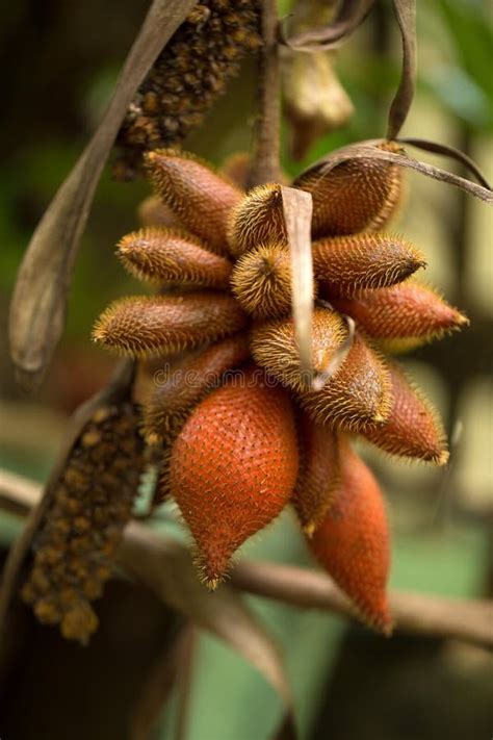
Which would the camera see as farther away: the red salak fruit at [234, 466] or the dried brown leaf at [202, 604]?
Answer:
dried brown leaf
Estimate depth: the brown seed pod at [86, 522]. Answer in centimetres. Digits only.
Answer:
55.2
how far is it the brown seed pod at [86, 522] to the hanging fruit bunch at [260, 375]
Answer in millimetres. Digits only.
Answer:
109
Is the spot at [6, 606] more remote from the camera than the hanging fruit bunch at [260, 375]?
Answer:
Yes
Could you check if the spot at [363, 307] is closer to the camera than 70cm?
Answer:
Yes
